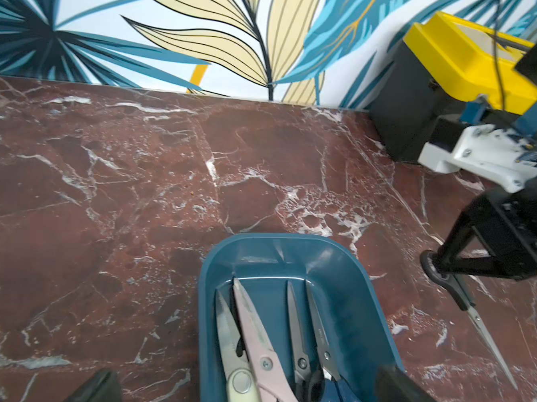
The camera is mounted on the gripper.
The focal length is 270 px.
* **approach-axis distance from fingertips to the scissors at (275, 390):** 7.7 cm.
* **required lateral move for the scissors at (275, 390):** Right.
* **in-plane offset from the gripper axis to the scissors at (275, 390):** Right: 2.3 cm, down: 12.5 cm.
